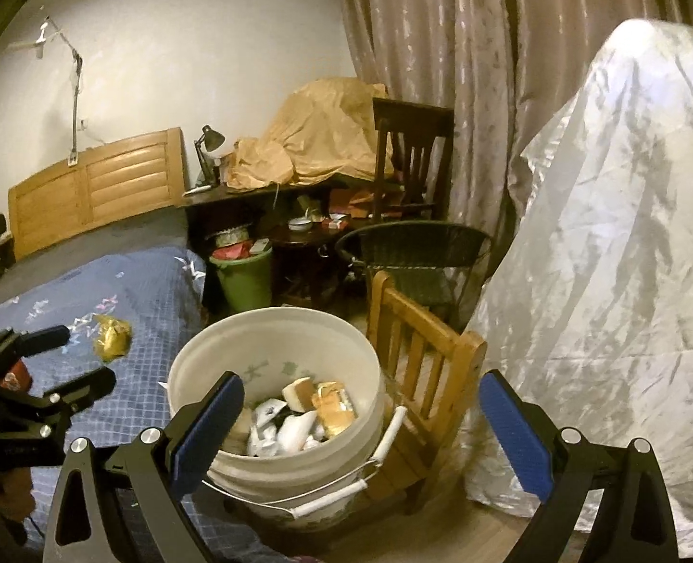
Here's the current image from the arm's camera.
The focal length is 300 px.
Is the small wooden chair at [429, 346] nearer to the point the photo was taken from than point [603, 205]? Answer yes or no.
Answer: no
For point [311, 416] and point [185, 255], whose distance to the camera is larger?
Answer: point [185, 255]
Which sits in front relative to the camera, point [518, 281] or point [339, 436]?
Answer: point [339, 436]
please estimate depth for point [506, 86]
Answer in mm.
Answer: 786
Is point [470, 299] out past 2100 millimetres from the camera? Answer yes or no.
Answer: no
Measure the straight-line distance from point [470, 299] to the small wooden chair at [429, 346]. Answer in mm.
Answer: 775
